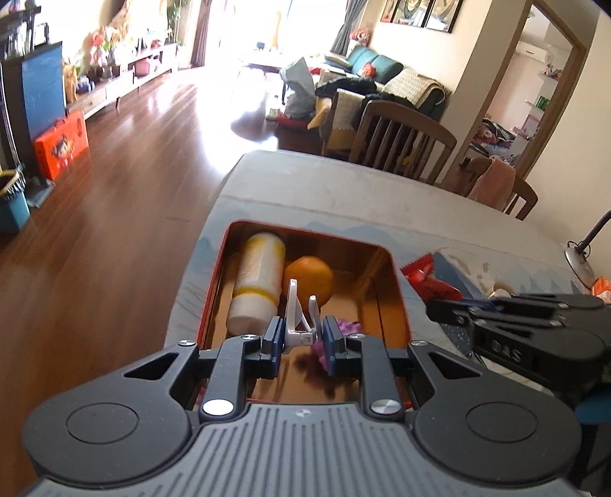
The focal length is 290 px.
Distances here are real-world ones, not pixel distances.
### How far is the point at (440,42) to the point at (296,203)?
8.3 feet.

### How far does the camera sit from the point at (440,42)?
5.8 feet.

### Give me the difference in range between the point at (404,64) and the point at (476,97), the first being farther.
2.5 feet.

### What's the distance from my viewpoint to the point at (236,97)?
9.2 feet.

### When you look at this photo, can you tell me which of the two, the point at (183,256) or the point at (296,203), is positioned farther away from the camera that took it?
The point at (183,256).

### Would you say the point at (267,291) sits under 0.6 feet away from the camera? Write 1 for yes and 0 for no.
0

